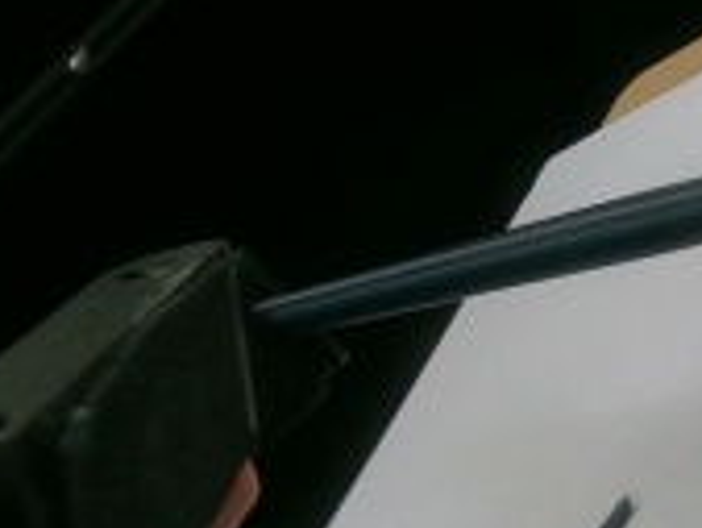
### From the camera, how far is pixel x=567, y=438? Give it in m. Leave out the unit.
0.366

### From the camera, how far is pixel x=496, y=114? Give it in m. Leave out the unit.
1.448

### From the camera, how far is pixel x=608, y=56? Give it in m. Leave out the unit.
1.481

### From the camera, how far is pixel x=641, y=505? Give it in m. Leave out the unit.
0.293

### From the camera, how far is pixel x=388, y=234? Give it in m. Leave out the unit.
1.334

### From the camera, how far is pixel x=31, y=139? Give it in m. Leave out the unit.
1.164

